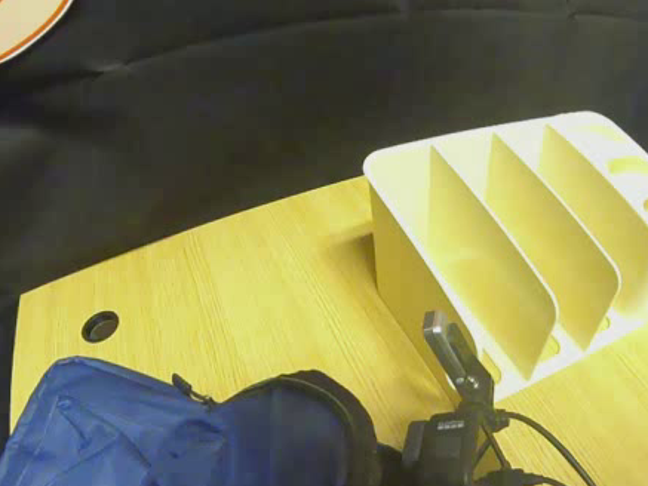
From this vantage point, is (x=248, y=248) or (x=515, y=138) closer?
(x=515, y=138)

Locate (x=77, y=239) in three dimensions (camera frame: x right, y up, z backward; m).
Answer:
(-0.324, 0.017, -0.566)

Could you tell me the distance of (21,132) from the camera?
421 millimetres

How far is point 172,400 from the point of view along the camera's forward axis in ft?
1.194

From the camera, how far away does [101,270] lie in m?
0.626

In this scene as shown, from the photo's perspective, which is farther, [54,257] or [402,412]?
[54,257]

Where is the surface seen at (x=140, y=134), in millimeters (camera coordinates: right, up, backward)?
(-205, 147, -495)

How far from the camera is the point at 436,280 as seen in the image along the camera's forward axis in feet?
1.224

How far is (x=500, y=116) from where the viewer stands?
682mm

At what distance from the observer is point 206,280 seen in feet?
1.936

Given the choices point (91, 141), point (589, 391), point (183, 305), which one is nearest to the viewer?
point (589, 391)

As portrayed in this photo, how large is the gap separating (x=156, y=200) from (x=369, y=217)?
29.0 cm

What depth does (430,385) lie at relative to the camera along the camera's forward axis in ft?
1.451

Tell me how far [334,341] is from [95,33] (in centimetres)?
44.7

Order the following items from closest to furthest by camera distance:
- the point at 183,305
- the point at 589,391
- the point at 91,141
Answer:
the point at 589,391, the point at 91,141, the point at 183,305

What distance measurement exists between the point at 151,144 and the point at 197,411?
343 mm

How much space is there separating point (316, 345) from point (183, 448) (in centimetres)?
21.1

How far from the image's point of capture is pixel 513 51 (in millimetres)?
595

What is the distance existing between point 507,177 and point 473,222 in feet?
0.335

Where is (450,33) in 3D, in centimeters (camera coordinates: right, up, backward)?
(15.7, 31.5, -54.1)

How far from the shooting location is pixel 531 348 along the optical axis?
39.9 centimetres

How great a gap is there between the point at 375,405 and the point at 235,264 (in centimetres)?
28.5

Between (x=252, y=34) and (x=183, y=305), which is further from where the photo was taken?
(x=183, y=305)
